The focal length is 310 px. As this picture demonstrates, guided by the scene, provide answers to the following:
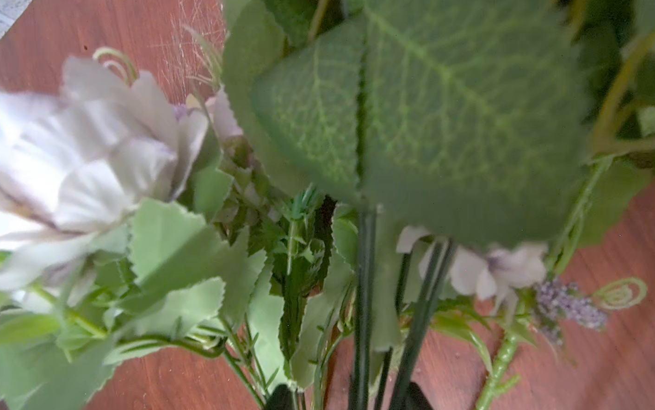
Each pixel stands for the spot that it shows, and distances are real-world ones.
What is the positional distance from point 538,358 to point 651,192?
0.078 m

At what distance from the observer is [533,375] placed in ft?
0.424

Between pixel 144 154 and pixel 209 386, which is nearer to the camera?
pixel 144 154

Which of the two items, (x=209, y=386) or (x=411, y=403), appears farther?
(x=209, y=386)

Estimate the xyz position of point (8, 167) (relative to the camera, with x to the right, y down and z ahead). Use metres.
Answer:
(-0.077, -0.008, 0.082)

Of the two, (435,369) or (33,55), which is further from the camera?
(33,55)

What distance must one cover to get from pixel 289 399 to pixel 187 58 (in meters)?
0.224

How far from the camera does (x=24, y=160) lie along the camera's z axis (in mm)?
81

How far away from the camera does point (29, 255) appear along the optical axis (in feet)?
0.282

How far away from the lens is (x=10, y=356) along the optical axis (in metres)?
0.105

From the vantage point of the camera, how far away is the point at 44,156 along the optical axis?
0.265ft

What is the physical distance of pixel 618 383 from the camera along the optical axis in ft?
0.380

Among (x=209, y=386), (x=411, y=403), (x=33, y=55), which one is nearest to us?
(x=411, y=403)

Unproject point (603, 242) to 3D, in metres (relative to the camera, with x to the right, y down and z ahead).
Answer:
(0.115, 0.014, 0.121)

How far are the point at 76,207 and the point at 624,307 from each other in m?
0.192

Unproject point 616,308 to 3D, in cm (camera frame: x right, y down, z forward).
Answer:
(11.9, 4.0, 11.7)

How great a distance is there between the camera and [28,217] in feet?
0.276

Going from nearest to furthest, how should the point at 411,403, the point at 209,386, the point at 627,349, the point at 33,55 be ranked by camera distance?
1. the point at 411,403
2. the point at 627,349
3. the point at 209,386
4. the point at 33,55

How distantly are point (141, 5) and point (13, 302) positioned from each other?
23.2 cm

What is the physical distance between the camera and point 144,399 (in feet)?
0.791

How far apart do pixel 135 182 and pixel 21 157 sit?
0.024 meters

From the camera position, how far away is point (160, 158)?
9.0cm

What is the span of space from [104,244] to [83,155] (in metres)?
0.023
